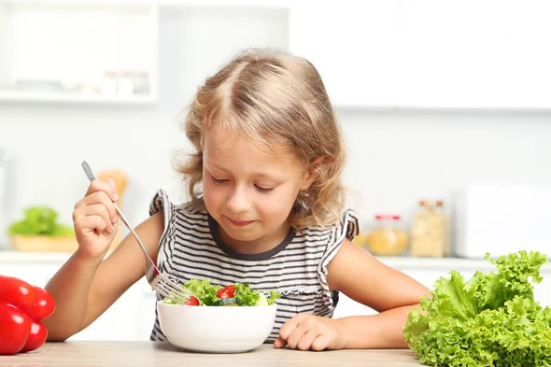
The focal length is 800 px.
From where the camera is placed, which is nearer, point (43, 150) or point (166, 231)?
point (166, 231)

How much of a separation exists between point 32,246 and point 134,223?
0.55 metres

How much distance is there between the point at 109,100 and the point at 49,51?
45 cm

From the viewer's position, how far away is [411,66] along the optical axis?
3.42 metres

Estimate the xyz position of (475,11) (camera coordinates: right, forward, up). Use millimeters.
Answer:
(855, 3400, 734)

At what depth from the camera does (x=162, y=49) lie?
3724mm

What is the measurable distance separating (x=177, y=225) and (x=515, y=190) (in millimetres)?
2117

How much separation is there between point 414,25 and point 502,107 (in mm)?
520

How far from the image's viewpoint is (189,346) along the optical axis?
110 centimetres

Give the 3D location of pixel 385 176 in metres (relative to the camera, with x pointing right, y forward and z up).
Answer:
(0.52, 3.76, 0.04)

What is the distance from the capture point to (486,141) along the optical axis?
376 cm

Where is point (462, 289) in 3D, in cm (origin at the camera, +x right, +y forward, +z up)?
(25, 105, -14)

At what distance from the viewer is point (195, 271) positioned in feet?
5.13

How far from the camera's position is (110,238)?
1.28 m

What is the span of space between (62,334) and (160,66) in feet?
8.29

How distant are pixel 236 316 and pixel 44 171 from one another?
9.35 ft

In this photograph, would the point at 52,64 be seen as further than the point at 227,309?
Yes

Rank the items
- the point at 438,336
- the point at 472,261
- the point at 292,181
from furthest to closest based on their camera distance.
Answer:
the point at 472,261, the point at 292,181, the point at 438,336

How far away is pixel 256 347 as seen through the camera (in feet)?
3.80

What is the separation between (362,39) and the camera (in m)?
3.41

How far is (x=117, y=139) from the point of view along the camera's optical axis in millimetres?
3726

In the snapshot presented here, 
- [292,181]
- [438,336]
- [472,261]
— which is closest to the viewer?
[438,336]

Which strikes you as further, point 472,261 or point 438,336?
point 472,261
